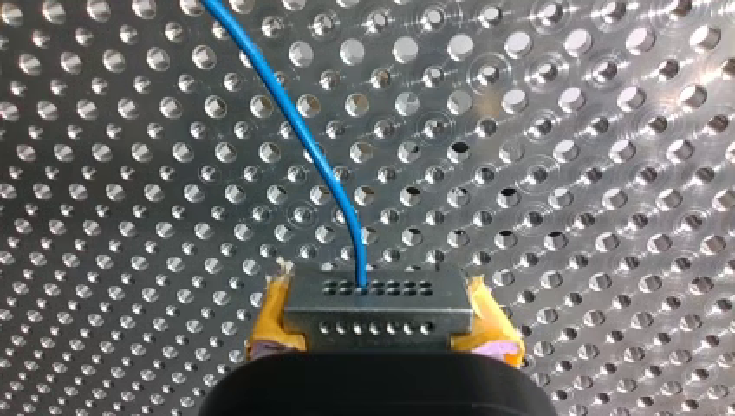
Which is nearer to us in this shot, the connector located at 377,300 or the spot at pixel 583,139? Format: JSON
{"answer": "connector located at 377,300"}
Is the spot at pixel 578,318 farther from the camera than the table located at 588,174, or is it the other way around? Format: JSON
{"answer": "spot at pixel 578,318"}
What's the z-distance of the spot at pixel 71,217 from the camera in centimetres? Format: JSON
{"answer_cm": 26.0}
